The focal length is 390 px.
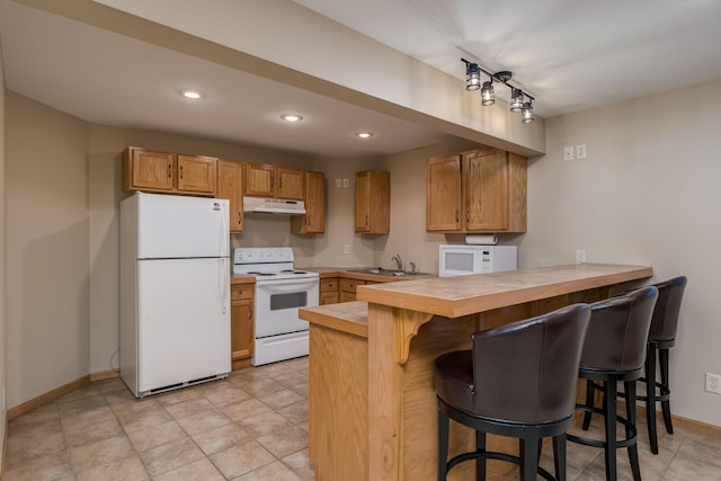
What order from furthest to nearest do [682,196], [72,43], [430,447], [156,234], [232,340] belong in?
1. [232,340]
2. [156,234]
3. [682,196]
4. [72,43]
5. [430,447]

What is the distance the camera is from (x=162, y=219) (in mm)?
3195

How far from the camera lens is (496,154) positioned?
3.43m

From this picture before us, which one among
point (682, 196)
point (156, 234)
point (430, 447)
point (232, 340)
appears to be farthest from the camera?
point (232, 340)

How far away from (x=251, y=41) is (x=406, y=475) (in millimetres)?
1905

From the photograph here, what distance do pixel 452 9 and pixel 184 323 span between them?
9.98 feet

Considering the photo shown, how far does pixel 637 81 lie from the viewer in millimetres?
2604

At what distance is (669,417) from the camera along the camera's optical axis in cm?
255

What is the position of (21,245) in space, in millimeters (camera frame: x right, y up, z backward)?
(-2544, -34, -2910)

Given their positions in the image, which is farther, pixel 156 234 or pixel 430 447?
pixel 156 234

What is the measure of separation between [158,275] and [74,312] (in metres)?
0.90

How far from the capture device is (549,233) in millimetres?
3391

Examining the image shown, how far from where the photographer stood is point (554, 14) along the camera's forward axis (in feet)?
5.96

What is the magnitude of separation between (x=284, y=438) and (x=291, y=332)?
1687mm

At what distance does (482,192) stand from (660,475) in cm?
230

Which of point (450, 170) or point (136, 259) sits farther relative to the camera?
point (450, 170)

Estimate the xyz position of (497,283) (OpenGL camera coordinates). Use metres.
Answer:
(0.61, -0.19, -1.73)

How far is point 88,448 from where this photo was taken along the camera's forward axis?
7.77ft

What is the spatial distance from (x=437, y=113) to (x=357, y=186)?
2.59 metres

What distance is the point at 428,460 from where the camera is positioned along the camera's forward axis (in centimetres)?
171

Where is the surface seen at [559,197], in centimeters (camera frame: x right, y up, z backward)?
(170, 37, -332)

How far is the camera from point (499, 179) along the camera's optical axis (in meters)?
3.40

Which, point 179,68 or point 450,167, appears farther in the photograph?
point 450,167
